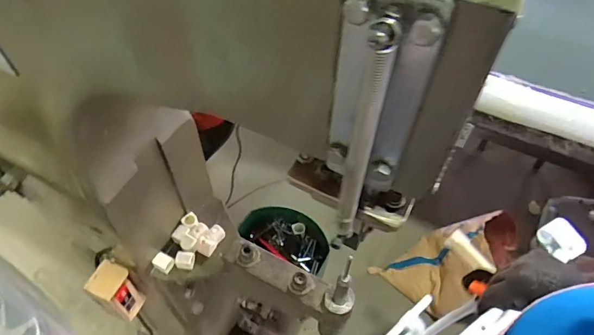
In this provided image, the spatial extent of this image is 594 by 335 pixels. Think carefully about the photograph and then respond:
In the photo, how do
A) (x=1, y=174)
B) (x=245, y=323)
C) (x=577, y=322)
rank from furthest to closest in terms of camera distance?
(x=245, y=323) > (x=1, y=174) > (x=577, y=322)

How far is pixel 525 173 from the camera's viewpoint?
1814mm

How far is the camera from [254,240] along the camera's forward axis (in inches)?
27.11

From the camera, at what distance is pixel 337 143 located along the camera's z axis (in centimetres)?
22.5

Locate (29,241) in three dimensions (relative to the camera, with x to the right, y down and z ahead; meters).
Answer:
(-0.976, 0.271, 1.537)

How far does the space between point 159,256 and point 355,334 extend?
1.052 m

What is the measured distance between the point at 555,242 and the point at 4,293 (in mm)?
588

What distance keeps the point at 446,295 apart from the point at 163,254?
1.003m

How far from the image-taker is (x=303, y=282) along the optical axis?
20.98 inches

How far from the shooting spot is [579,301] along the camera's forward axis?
0.892 feet

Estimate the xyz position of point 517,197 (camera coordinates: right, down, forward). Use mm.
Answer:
(996, 134, 1905)

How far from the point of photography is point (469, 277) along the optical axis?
0.721 meters

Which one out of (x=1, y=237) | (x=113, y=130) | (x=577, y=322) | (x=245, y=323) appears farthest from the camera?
(x=1, y=237)

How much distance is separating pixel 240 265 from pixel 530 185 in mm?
1681

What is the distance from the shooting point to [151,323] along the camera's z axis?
3.265 feet

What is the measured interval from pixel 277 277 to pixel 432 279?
3.462ft

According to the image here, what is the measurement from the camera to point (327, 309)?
1.662ft

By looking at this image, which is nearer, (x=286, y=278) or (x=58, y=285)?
(x=286, y=278)

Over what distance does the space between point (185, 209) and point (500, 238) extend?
104.9 cm

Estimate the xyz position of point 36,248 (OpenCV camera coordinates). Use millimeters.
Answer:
(-964, 298, 1554)

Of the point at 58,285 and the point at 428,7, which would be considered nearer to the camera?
the point at 428,7

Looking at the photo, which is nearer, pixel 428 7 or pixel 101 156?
pixel 428 7

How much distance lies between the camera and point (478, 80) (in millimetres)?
163
